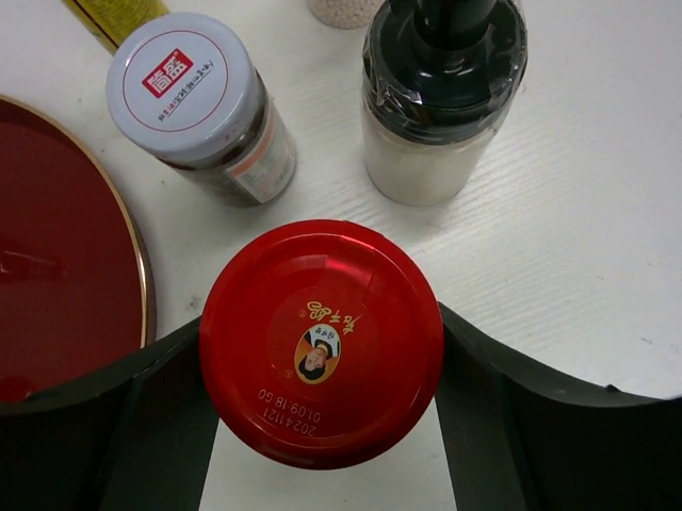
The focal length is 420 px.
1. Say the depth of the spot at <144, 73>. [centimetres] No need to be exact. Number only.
17
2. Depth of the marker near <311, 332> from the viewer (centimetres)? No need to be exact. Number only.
Marker not visible
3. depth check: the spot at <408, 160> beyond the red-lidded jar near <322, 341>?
Yep
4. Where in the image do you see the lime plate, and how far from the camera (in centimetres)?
No lime plate visible
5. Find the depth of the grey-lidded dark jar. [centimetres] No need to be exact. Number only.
17
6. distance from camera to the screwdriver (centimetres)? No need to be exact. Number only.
Can't see any screwdriver
